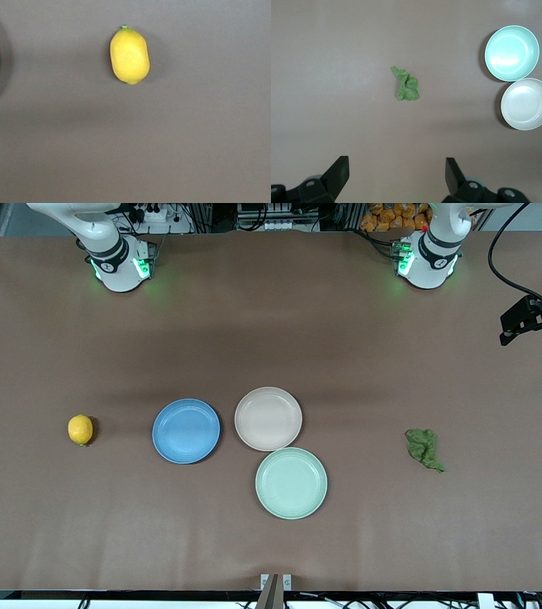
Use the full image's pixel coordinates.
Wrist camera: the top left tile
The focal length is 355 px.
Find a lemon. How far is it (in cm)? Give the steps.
Position in the image: (131, 56)
Opposite edges: (124, 25), (134, 84)
Size in pixels = √((134 - 124)² + (84 - 25)²) = 60 px
Physical size ≈ 9.3 cm
Depth = focal length · physical size / size in pixels = 355 · 9.3 / 60 = 55.0 cm
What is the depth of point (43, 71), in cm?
59.7
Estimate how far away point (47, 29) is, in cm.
58.2
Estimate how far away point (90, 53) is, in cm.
58.9
